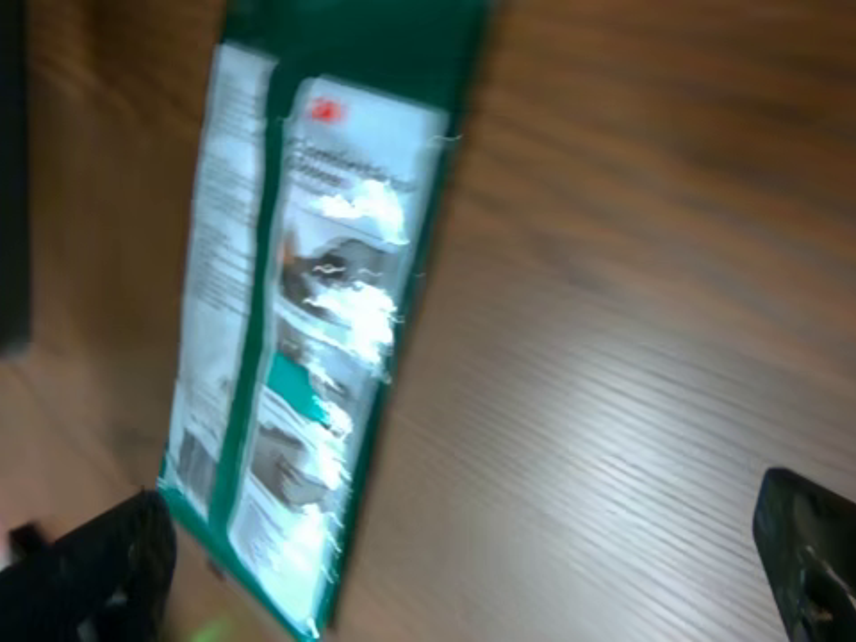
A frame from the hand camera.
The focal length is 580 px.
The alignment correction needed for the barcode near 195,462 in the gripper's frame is 13.7 centimeters to the left and 12.7 centimeters down.
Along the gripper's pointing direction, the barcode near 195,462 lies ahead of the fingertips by 17.5 centimeters.
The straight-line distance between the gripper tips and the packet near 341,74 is 17.3 centimeters.
